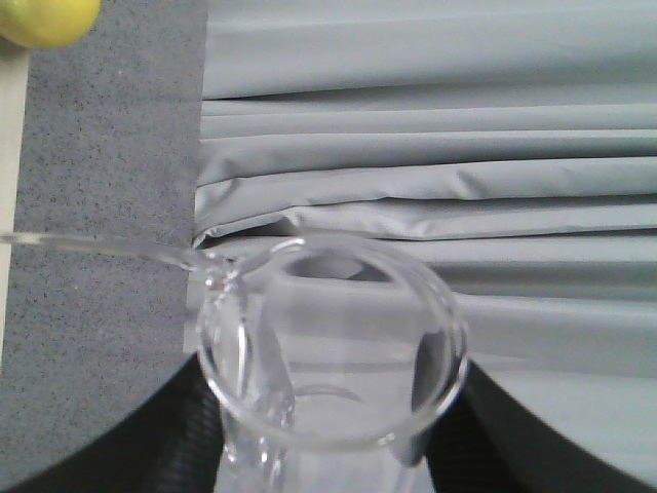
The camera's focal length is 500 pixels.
The distance from the camera to point (x=571, y=400) is sixty-five centimetres.
Between point (x=41, y=310) and point (x=389, y=396), the one that lies farther from the camera is point (x=41, y=310).
The camera's distance to point (x=77, y=272) comes out to forty-three centimetres.
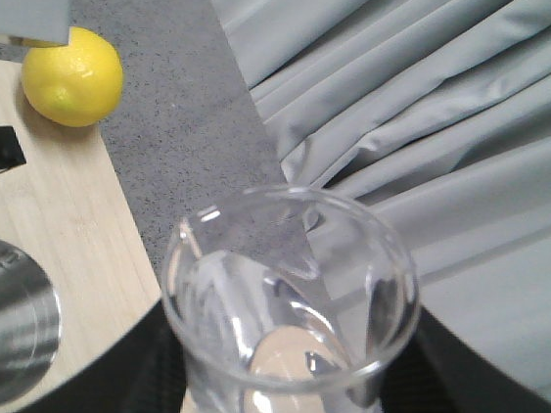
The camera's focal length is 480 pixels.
The distance from the camera to the grey curtain at pixel (x=414, y=79) is fifty-eight centimetres.
Between the lemon at pixel (x=72, y=75) and point (x=529, y=358), the one that lies farther from the camera is point (x=529, y=358).
The camera's distance to point (x=42, y=223) comes out to thirty-three centimetres.
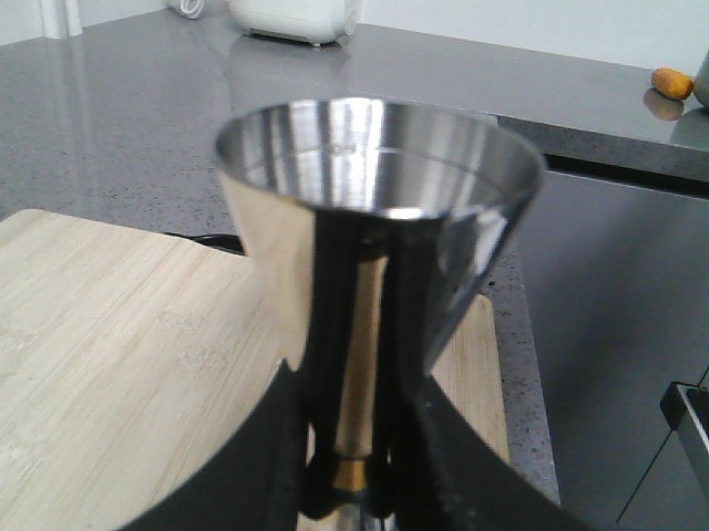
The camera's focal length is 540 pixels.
The distance from the camera to the jigger at pixel (x=377, y=166) is twelve centimetres.
Between point (x=216, y=321) and point (x=314, y=273), the one that lies farther from the camera is point (x=216, y=321).
The camera's distance to point (x=259, y=297) comes out to twenty-eight centimetres.
